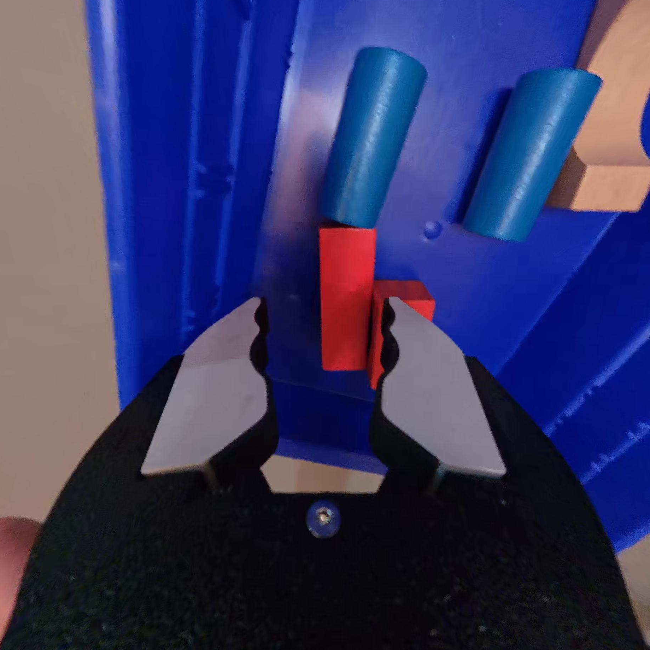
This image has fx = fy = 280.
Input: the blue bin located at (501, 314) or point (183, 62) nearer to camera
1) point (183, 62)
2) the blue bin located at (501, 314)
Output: 1
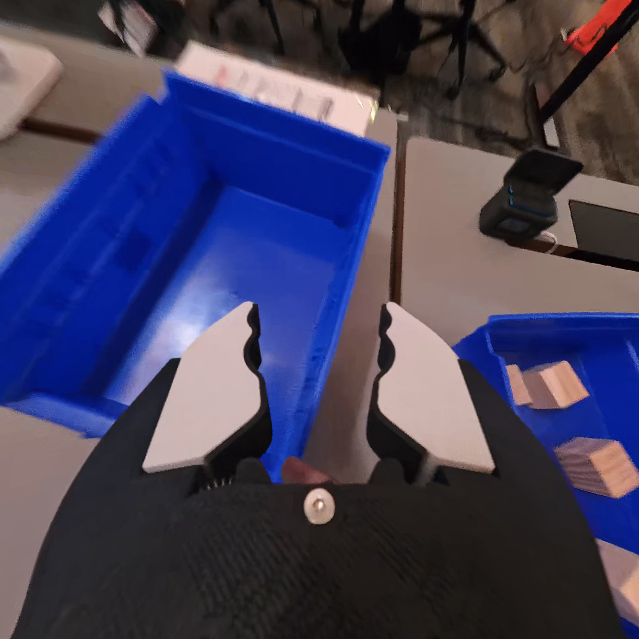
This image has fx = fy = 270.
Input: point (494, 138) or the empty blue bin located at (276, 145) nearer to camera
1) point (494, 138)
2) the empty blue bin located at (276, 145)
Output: 2
